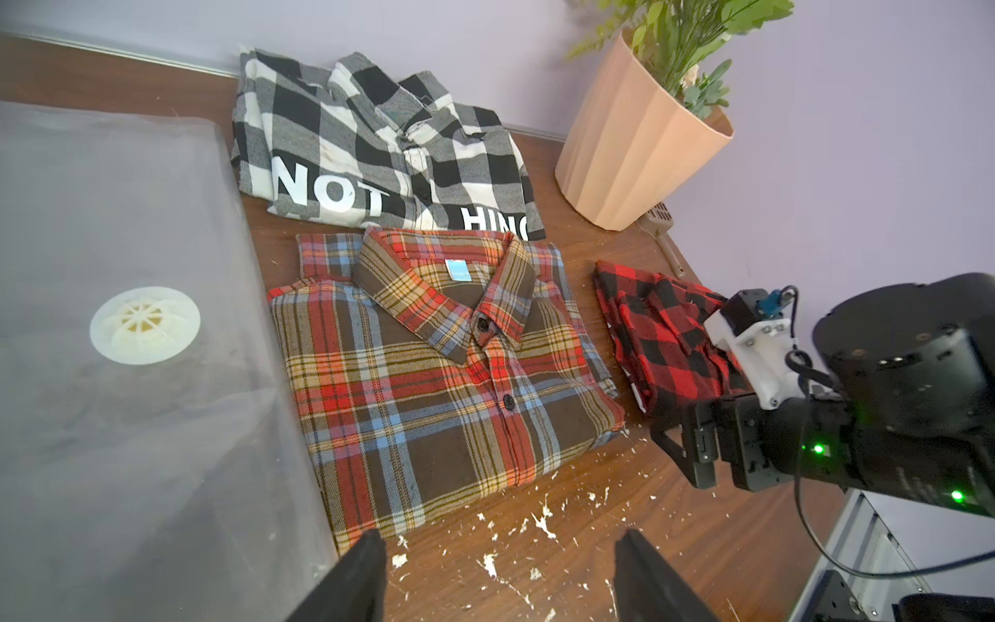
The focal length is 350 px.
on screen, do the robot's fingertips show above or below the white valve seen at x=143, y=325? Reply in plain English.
In the picture, the robot's fingertips are below the white valve seen at x=143, y=325.
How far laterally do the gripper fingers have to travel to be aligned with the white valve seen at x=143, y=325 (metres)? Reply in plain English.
Roughly 0.233 m to the left for the white valve seen at x=143, y=325.
